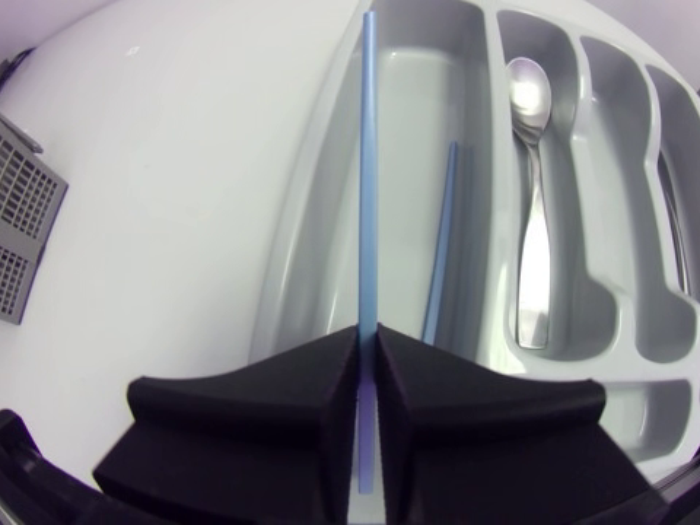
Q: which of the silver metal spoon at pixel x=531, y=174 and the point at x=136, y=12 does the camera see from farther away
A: the point at x=136, y=12
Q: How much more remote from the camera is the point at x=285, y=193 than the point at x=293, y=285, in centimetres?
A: 6 cm
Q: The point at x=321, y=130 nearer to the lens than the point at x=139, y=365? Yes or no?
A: yes
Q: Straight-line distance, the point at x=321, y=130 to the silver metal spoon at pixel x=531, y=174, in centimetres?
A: 13 cm
